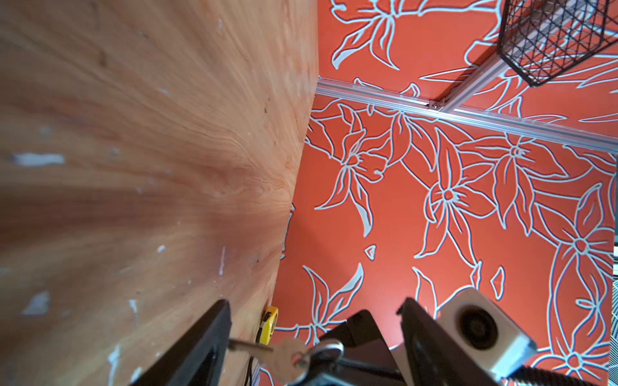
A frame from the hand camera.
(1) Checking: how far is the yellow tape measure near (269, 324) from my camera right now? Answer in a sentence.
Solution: The camera's distance to the yellow tape measure near (269, 324) comes out to 45.2 cm.
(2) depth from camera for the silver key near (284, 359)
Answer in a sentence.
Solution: The camera is separated from the silver key near (284, 359) by 9.7 cm.
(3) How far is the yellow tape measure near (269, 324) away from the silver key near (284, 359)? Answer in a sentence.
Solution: The distance from the yellow tape measure near (269, 324) to the silver key near (284, 359) is 41.5 cm.
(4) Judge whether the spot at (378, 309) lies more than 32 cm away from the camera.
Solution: yep
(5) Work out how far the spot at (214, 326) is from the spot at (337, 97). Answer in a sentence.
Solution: The direct distance between the spot at (214, 326) and the spot at (337, 97) works out to 70.2 cm.
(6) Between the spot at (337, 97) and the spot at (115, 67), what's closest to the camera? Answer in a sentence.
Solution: For the spot at (337, 97) versus the spot at (115, 67), closer to the camera is the spot at (115, 67).
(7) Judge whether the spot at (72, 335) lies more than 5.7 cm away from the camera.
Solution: yep
